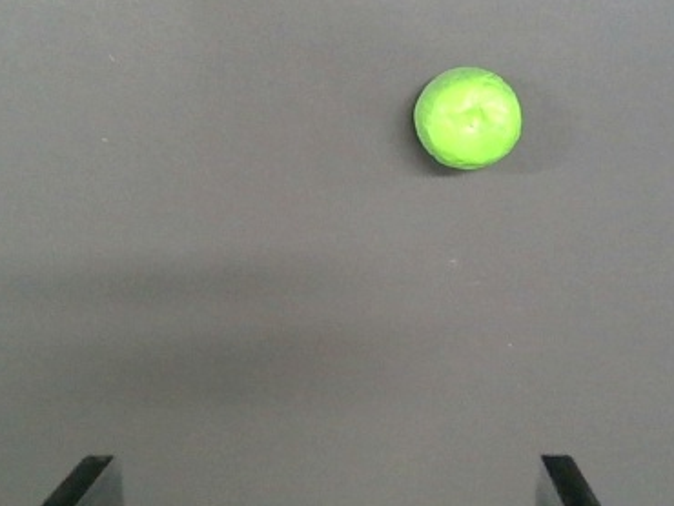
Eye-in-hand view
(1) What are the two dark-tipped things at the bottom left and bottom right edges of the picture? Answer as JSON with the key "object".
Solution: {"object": "gripper fingers"}
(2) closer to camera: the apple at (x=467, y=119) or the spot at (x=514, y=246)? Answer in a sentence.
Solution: Comparing how far the apple at (x=467, y=119) and the spot at (x=514, y=246) are from the camera, the nearer is the apple at (x=467, y=119).
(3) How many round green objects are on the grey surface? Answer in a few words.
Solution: Just one
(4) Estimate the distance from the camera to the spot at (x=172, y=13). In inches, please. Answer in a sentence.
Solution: The distance from the camera to the spot at (x=172, y=13) comes out to 20.6 in.
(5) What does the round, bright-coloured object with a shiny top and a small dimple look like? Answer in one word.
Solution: Apple
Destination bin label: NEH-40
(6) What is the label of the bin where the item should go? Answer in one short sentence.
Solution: The item should go in the bin labelled NEH-40.
